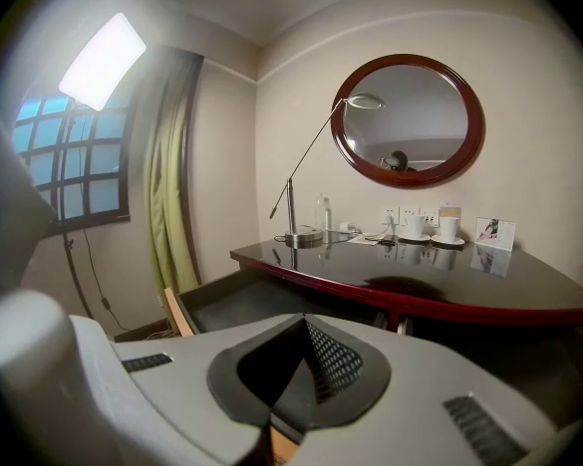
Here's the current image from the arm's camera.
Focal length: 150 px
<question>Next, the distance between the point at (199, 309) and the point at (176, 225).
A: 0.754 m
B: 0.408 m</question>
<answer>A: 0.754 m</answer>
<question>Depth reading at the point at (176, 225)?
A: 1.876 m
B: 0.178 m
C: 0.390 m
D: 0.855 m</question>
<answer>D: 0.855 m</answer>
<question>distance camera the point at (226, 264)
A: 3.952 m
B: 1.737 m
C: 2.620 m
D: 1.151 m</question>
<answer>D: 1.151 m</answer>
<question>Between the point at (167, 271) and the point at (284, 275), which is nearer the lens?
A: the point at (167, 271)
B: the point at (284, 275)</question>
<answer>B: the point at (284, 275)</answer>
